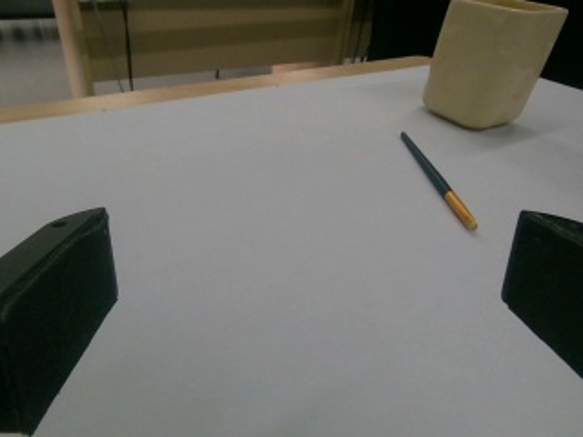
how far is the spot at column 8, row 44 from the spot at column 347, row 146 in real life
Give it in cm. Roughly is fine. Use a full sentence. The straight-line distance between the spot at column 347, row 146 and the spot at column 8, row 44 is 347 cm.
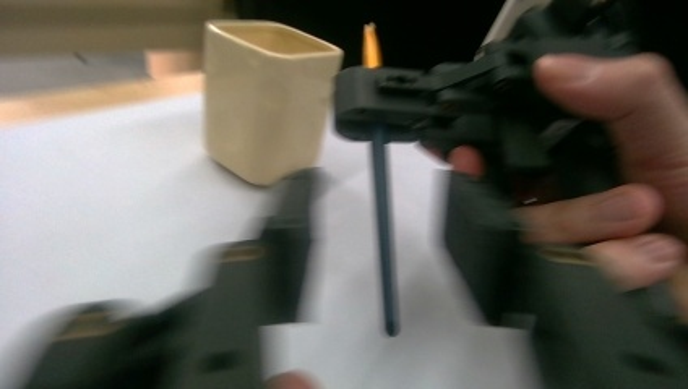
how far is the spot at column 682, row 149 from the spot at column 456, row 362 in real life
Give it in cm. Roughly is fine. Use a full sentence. The straight-line distance between the spot at column 456, row 362 and the spot at column 682, row 149 is 15 cm.
